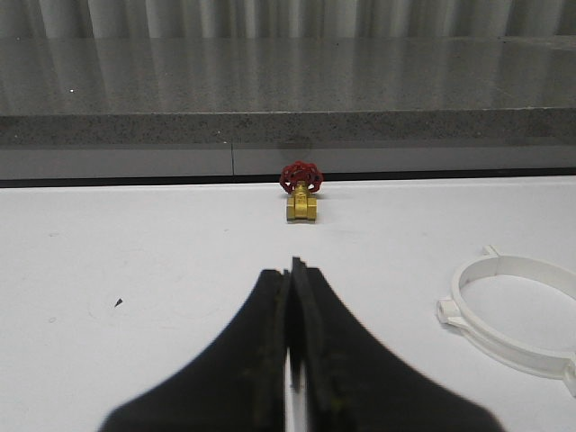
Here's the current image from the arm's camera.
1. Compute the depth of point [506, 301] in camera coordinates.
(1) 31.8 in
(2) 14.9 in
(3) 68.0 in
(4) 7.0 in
(2) 14.9 in
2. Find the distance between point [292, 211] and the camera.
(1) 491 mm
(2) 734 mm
(1) 491 mm
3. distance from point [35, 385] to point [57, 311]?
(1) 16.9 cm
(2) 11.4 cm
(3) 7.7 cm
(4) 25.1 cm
(3) 7.7 cm
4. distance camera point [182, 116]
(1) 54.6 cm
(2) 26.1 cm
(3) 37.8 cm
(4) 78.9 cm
(1) 54.6 cm
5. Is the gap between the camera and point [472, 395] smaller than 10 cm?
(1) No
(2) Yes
(1) No
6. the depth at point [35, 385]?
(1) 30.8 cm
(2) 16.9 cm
(1) 30.8 cm
